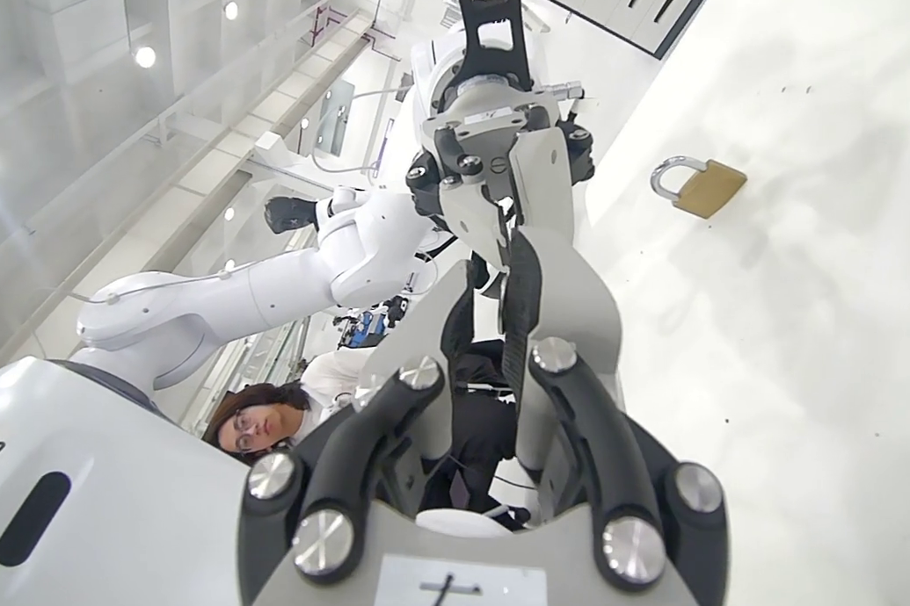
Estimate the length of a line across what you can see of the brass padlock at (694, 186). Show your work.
Real size ≈ 4.0 cm
Endpoints: (684, 211), (705, 161)
Apparent size = √((705 − 684)² + (211 − 161)²) = 54 px
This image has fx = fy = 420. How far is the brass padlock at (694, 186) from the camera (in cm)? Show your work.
Depth = focal length × real size / apparent size = 420 × 4.0 / 54 = 31.1 cm
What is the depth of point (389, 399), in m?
0.08
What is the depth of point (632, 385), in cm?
34.7
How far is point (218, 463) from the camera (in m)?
0.41
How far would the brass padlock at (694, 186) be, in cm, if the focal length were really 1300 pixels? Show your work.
Depth = focal length × real size / apparent size = 1300 × 4.0 / 54 = 96.3 cm
